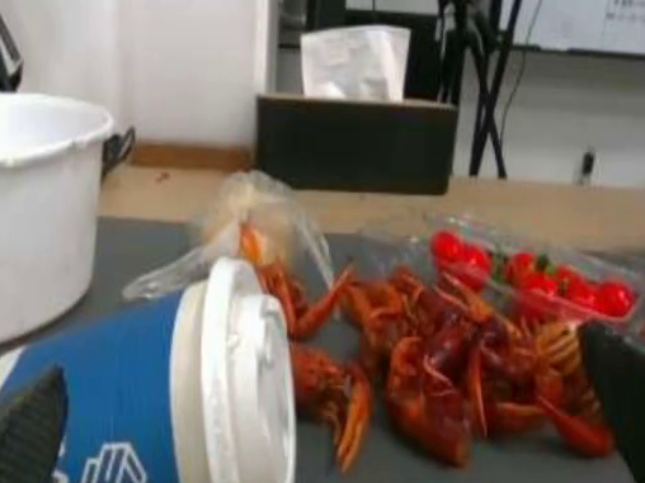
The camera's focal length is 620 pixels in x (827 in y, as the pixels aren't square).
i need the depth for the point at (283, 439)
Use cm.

about 24.5 centimetres

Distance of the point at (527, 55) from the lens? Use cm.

about 272.3 centimetres

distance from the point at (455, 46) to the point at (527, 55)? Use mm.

about 754 millimetres

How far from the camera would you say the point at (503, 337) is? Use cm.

about 36.5 centimetres

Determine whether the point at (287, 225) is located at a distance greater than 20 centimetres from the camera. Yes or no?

yes

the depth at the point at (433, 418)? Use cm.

about 30.5 centimetres

